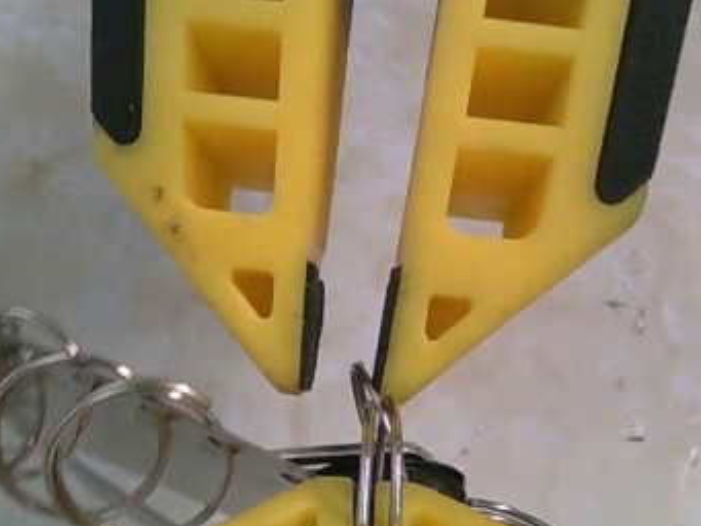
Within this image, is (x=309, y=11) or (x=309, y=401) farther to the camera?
(x=309, y=401)

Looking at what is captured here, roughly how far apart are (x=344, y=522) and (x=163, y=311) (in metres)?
0.197

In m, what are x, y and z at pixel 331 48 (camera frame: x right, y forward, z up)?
(-0.002, 0.095, 0.025)

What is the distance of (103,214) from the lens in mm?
294

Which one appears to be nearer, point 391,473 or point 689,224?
point 391,473

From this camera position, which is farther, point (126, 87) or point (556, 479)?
point (556, 479)

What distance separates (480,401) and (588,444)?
0.034 meters

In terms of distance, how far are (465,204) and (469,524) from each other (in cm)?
4.1

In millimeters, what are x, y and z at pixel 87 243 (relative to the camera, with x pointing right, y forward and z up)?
(-93, 286, 7)

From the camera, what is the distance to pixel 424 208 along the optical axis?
0.295 ft

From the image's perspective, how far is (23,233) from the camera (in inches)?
11.42

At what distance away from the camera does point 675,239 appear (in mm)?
279

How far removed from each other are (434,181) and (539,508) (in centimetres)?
16.1

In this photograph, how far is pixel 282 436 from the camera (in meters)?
0.240

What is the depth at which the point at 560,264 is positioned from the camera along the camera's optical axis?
9.1 cm

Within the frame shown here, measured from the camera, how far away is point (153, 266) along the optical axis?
28.0cm

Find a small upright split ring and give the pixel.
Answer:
(375,446)

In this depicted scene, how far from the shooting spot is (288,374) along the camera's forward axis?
0.096 meters
